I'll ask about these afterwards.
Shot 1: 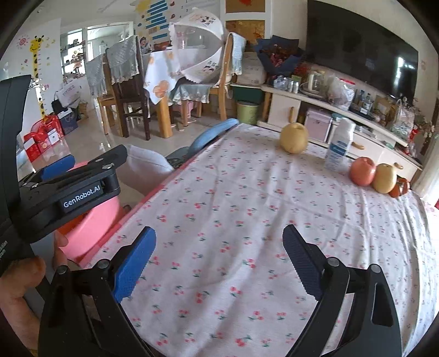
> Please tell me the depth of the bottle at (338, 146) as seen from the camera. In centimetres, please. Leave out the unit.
32.5
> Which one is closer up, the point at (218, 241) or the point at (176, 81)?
point at (218, 241)
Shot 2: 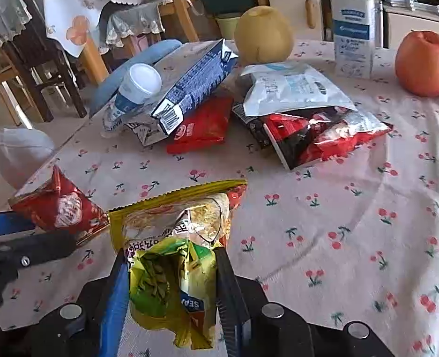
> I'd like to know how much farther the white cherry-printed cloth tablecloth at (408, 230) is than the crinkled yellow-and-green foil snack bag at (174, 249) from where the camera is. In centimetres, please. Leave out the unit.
5.5
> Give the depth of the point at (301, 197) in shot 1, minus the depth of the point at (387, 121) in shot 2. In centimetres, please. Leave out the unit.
5.9
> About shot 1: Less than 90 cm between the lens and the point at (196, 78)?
no
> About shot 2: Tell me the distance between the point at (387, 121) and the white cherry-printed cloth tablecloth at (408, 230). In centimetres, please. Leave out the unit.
12.2
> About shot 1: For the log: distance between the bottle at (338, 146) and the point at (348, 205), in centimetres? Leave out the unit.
14.3
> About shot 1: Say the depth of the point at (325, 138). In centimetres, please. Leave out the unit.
117.5
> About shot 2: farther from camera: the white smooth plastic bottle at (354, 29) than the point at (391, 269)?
yes
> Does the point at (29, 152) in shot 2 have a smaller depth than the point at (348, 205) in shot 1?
no
